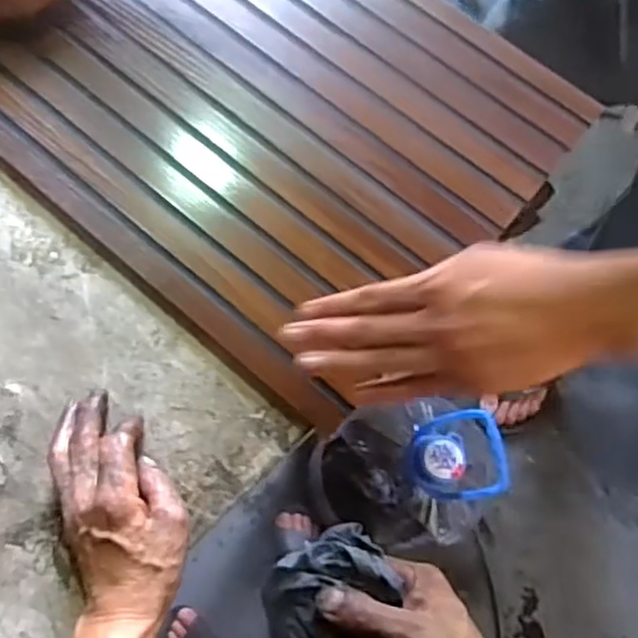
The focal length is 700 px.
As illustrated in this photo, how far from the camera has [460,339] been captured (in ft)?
1.483

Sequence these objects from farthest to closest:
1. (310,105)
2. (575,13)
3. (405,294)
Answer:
(575,13) > (310,105) > (405,294)

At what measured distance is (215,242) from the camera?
548 mm

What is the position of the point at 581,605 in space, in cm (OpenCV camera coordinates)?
(44.5, 50.0, 131.1)

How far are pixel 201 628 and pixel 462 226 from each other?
885mm

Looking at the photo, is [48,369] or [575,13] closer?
[48,369]

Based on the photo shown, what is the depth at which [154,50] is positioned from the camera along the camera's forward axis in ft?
1.931

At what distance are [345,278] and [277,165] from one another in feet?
0.372

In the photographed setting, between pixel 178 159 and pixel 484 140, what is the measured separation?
255 mm

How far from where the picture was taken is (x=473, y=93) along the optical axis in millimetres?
623

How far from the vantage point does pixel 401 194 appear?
0.597 m

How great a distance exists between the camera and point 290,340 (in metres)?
0.490

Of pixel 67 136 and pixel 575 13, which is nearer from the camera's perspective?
pixel 67 136

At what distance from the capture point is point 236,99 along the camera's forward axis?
59.0 cm

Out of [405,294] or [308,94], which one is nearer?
[405,294]

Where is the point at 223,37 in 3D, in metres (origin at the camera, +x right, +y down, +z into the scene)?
(-0.086, -0.244, 0.603)

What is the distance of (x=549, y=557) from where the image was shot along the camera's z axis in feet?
4.352

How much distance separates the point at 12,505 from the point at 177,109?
341mm

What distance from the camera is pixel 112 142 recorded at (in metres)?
0.558

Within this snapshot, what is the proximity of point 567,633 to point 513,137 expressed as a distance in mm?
1010

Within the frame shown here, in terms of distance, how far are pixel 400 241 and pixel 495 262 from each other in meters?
0.147

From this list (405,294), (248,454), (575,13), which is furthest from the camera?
(575,13)

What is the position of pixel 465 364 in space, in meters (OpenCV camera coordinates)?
(0.088, 0.028, 0.462)
